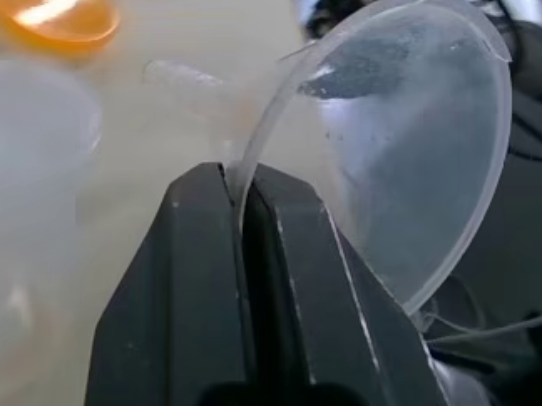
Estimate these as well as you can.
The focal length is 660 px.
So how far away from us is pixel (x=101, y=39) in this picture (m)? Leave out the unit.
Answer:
0.426
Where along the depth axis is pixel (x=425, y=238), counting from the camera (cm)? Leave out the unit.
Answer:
14.9
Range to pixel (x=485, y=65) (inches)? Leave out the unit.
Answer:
5.3
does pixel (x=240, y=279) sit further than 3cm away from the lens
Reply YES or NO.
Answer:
YES
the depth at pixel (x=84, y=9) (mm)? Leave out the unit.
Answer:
439
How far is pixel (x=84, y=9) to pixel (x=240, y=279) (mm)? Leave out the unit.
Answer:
417
